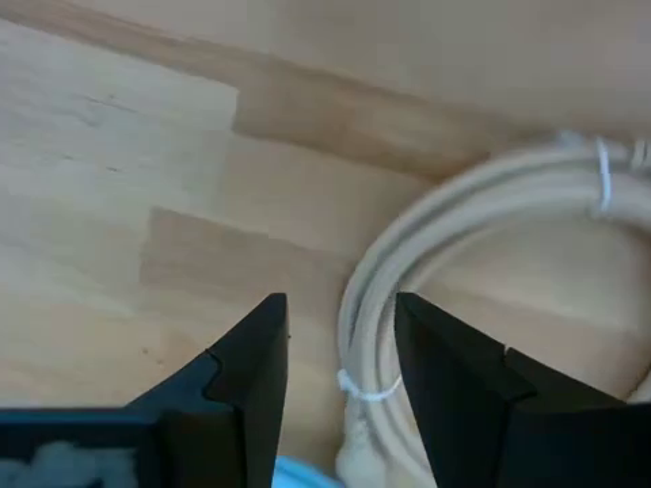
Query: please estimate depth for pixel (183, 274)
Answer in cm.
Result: 16.1 cm
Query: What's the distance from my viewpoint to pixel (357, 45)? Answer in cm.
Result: 13.6 cm
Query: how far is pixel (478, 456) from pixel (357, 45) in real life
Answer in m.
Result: 0.116 m
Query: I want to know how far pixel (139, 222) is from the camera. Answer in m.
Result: 0.154 m
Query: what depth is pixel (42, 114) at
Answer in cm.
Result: 14.1 cm
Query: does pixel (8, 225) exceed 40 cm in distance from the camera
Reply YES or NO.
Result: NO
